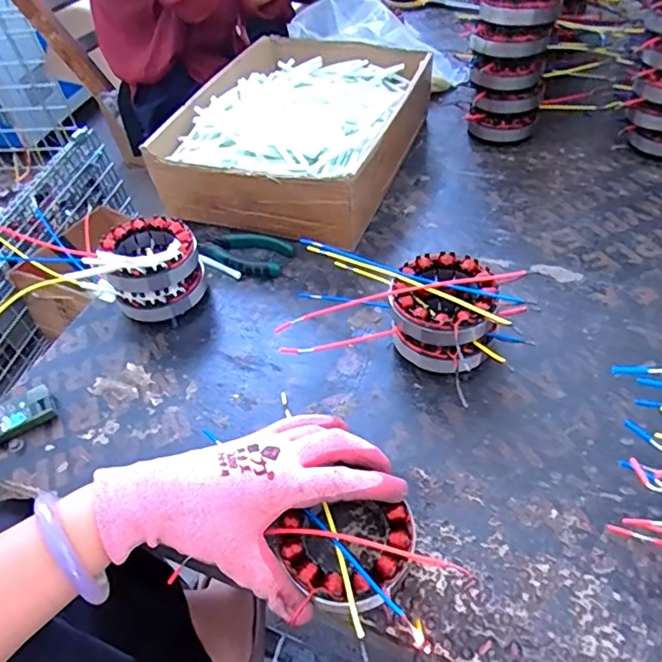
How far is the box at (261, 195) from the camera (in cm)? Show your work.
Edges: (145, 143), (412, 143)
True span ≈ 32.7 cm
Span in the image = 412 - 145 = 267 px
Focal length ≈ 550 px
Distance = focal length × true span / span in the image = 550 × 32.7 / 267 = 67.4 cm
